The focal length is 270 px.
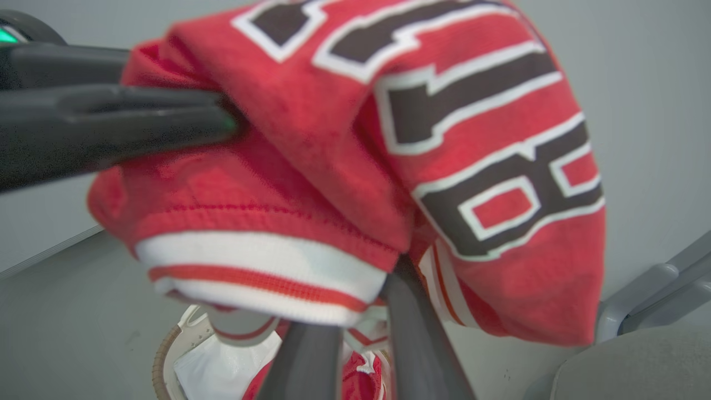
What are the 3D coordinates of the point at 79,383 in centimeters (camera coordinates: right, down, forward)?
(-44.6, 29.8, 40.9)

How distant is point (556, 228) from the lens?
66mm

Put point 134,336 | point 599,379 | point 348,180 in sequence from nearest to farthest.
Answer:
point 348,180, point 599,379, point 134,336

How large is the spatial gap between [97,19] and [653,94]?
0.846 m

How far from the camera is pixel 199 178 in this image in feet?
0.200

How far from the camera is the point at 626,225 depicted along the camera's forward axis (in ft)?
1.599

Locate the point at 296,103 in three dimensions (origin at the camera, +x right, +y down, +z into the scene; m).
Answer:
(-0.011, -0.018, 0.051)

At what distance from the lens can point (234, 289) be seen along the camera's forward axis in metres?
0.060

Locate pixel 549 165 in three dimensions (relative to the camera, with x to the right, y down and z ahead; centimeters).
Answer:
(4.4, -0.8, 6.1)

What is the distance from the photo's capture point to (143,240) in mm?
63

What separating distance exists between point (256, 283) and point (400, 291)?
35 mm

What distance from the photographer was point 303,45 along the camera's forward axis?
0.052 m

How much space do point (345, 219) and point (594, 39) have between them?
21.87 inches

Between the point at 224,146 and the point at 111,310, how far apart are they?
0.654 m

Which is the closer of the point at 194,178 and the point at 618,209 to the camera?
the point at 194,178

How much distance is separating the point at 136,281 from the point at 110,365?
0.160m

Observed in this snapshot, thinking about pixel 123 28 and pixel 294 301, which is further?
pixel 123 28

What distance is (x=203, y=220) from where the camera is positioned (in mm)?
60

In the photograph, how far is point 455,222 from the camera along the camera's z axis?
2.45 inches

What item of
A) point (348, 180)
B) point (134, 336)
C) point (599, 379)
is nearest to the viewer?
point (348, 180)

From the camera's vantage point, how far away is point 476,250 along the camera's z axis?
0.065m

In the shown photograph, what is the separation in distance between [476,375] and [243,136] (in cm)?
62.1

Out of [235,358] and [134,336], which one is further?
[134,336]
